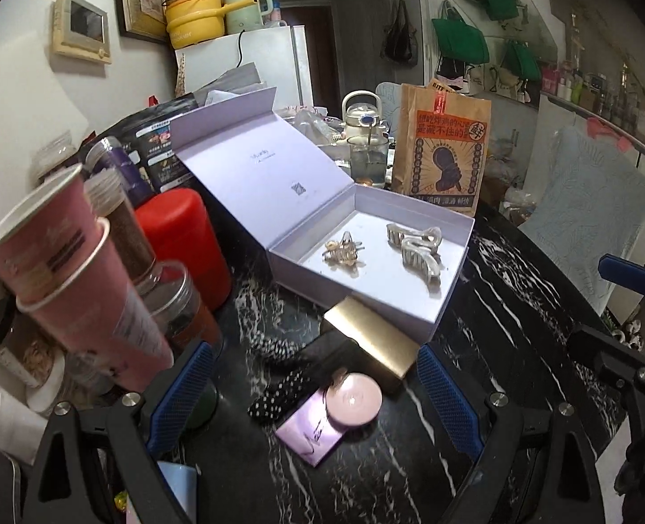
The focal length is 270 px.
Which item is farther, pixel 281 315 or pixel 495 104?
pixel 495 104

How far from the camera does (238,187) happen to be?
0.367m

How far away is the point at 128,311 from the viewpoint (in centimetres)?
14.4

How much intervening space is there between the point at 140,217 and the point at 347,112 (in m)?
0.511

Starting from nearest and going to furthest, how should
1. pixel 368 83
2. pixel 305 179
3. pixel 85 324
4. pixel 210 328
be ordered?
pixel 85 324 → pixel 210 328 → pixel 305 179 → pixel 368 83

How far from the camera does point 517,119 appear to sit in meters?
1.590

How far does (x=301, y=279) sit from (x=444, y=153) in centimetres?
31.2

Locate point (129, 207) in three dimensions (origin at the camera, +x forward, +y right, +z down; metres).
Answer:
(0.199, -0.175, -0.051)

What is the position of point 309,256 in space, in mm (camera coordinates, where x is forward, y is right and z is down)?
(415, -19, -8)

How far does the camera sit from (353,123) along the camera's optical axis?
0.570 m

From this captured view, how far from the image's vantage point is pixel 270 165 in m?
0.408

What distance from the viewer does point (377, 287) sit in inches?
14.18

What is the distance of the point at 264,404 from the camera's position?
9.24 inches

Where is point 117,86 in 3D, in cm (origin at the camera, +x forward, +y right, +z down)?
(43.0, -50.8, -44.6)

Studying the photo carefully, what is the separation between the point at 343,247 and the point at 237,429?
274 millimetres

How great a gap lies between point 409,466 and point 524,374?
176mm

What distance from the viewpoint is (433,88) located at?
364mm

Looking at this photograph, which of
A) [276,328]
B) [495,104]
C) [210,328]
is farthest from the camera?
[495,104]

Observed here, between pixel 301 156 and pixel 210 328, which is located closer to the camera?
pixel 210 328

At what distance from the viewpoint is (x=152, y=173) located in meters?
0.340

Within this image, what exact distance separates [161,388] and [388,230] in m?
0.383

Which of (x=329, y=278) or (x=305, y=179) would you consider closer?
(x=329, y=278)

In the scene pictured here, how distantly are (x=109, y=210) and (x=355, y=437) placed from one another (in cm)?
30.2
